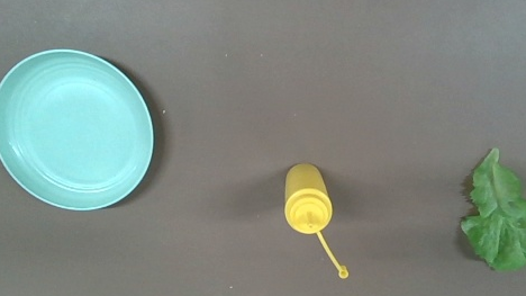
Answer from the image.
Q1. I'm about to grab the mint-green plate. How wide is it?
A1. Approximately 0.199 meters

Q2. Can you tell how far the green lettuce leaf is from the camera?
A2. Approximately 0.573 meters

